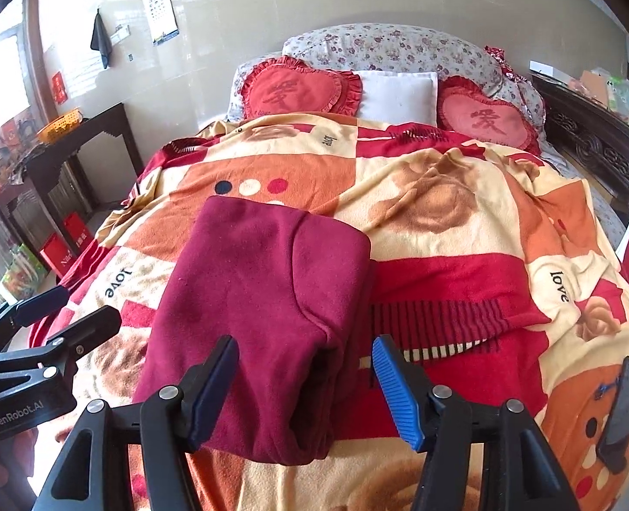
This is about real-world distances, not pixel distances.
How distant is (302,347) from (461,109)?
95.9cm

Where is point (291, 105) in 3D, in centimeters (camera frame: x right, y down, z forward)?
(-7.1, -48.2, 75.7)

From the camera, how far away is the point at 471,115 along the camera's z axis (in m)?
0.710

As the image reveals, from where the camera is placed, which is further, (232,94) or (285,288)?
(232,94)

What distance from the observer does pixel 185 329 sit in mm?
201

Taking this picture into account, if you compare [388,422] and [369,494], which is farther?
[388,422]

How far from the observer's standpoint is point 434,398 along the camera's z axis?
0.230 feet

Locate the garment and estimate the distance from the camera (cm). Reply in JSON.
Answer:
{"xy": [259, 309], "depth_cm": 21.6}

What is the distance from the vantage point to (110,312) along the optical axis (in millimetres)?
117

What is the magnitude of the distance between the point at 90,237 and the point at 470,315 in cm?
183.4

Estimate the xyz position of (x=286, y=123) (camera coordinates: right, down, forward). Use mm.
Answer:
(-63, -306, 561)

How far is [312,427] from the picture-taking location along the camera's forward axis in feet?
0.469

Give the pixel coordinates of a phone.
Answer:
[622, 409]

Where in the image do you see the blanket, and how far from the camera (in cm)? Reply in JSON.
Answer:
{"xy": [458, 222], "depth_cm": 31.1}

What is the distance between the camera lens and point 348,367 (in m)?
0.198

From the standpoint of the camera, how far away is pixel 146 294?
0.301 m

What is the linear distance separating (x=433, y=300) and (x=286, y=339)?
6.60 inches

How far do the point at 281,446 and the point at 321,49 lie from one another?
3.617 ft

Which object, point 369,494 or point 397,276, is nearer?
point 369,494

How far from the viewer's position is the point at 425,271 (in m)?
0.283
